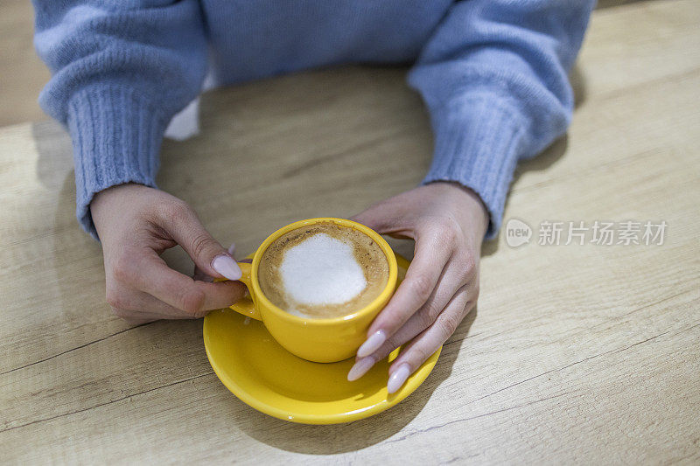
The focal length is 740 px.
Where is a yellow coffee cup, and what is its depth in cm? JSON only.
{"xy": [315, 329], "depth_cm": 43.3}
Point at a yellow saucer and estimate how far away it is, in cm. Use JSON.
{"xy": [297, 375], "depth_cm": 46.8}
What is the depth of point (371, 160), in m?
0.64
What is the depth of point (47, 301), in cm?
52.5
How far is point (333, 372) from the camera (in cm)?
47.0
